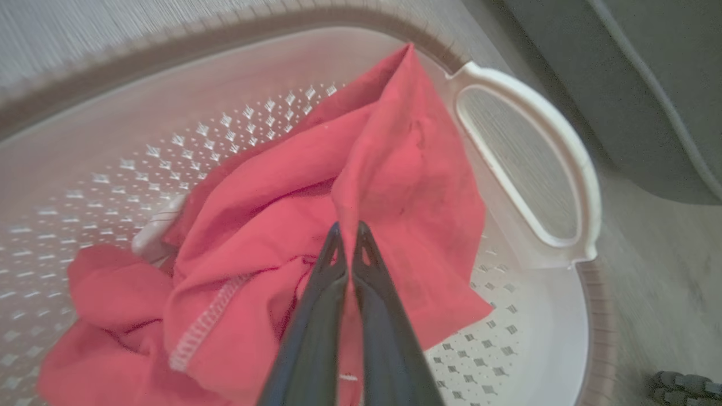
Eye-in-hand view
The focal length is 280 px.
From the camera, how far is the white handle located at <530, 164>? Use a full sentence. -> The estimated depth of the white handle located at <530, 164> from the camera is 39.3cm.
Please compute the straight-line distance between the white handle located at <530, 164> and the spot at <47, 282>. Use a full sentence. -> The straight-line distance between the white handle located at <530, 164> and the spot at <47, 282> is 48.8cm.
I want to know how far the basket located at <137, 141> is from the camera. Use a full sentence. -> The estimated depth of the basket located at <137, 141> from the camera is 12.2cm.
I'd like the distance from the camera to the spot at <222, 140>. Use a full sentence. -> Looking through the camera, the spot at <222, 140> is about 15.3cm away.
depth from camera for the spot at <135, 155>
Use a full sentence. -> The camera is separated from the spot at <135, 155> by 12.8cm.
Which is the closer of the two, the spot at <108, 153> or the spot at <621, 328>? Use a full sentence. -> Of the two, the spot at <108, 153> and the spot at <621, 328>, the one nearest the camera is the spot at <108, 153>.
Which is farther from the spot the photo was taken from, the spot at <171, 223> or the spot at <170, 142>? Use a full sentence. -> Depth comparison of the spot at <171, 223> and the spot at <170, 142>: the farther is the spot at <171, 223>.
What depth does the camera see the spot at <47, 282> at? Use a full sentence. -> The distance from the camera to the spot at <47, 282> is 14.0cm.
